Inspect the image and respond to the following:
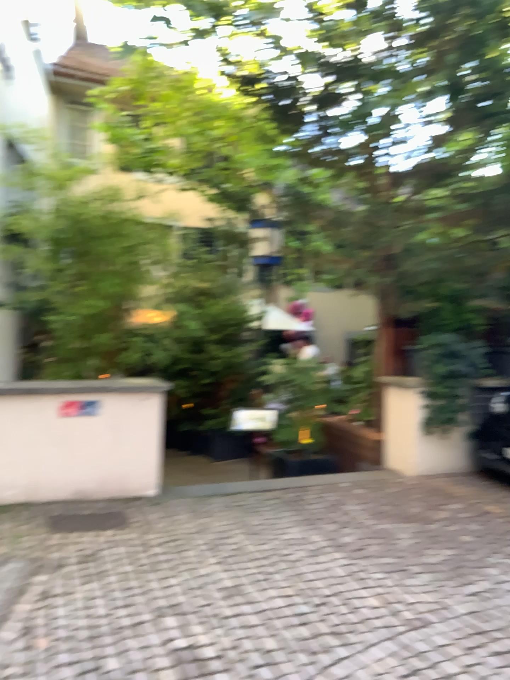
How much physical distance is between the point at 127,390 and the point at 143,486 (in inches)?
30.7

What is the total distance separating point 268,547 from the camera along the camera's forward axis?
145 inches

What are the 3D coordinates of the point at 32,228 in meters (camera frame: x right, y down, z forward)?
(-1.82, -0.85, 4.70)

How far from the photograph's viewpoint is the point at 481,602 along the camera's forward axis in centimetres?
313

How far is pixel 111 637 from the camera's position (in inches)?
100

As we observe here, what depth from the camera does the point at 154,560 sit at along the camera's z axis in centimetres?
338

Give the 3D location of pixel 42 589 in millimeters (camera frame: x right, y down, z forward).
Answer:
(-1079, 1312, 2922)

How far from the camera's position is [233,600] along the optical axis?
9.72 ft

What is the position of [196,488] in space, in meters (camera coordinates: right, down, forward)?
(-0.48, 1.30, 4.77)

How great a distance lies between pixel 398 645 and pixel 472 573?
107 centimetres

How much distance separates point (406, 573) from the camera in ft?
11.3

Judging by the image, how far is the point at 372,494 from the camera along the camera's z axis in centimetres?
490

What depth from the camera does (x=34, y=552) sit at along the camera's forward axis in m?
3.37

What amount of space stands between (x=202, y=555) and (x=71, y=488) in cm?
143

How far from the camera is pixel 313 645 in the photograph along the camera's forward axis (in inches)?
103
